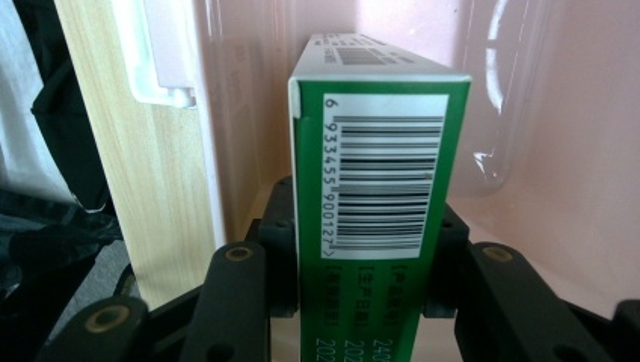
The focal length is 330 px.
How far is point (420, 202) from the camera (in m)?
0.065
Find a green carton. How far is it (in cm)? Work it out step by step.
Pixel: (370, 187)
Opposite edges: (296, 191), (440, 220)
Size in pixels = √((440 − 296)² + (220 − 191)²) = 147 px
Real size ≈ 3.0 cm
Distance from the camera = focal length × real size / size in pixels = 330 × 3.0 / 147 = 6.7 cm
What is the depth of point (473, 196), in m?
0.220
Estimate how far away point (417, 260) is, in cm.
7.0
